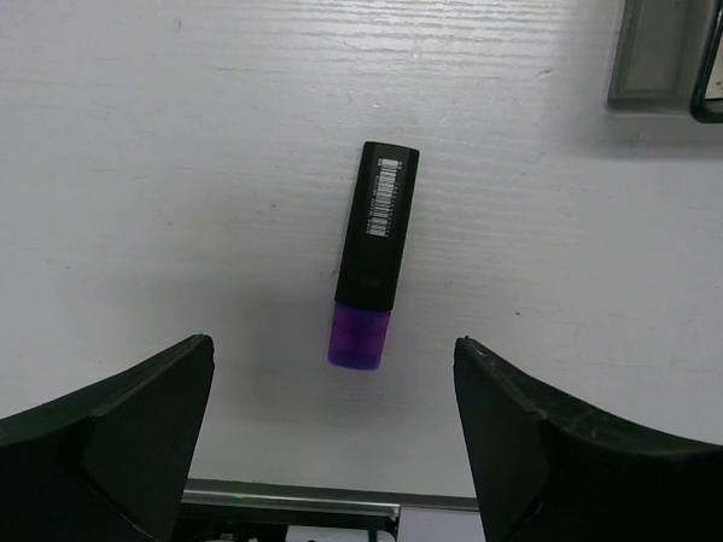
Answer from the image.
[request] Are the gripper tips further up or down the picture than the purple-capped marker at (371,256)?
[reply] The gripper tips are further down in the picture.
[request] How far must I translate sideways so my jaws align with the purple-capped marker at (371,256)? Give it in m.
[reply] That's 0.015 m to the right.
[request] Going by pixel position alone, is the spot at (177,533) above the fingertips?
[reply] No.
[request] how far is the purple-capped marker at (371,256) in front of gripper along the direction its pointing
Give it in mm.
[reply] It's 64 mm.
